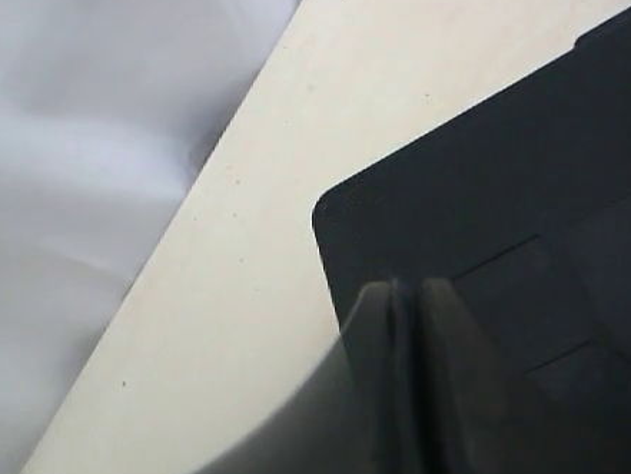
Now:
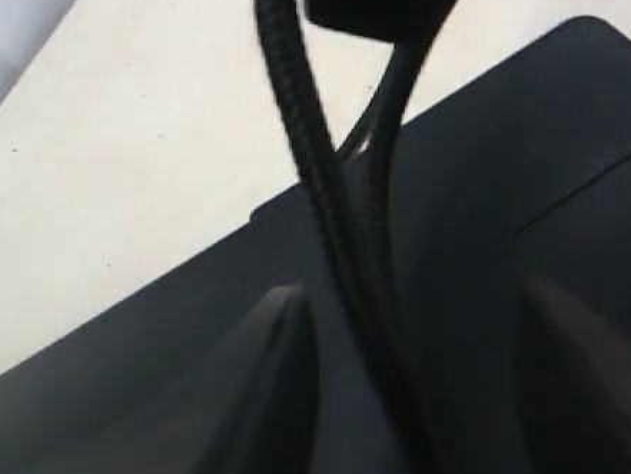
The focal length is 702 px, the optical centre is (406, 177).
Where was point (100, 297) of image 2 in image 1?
[421, 122]
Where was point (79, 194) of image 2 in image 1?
[398, 33]
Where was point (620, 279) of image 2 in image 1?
out of view
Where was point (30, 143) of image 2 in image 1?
out of view
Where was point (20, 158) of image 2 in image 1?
[347, 3]
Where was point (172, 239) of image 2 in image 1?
[482, 74]
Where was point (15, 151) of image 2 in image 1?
out of view
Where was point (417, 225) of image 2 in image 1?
out of view
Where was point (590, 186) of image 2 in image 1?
out of view
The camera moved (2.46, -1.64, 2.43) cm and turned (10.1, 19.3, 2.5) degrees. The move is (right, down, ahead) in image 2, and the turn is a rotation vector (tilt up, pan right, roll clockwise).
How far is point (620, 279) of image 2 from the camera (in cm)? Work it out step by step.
Match in image 1: out of view, so can't triangulate
Depth by eye ≈ 19.6 cm
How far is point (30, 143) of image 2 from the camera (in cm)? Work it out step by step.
Match in image 1: out of view, so can't triangulate
Depth by eye ≈ 37.8 cm
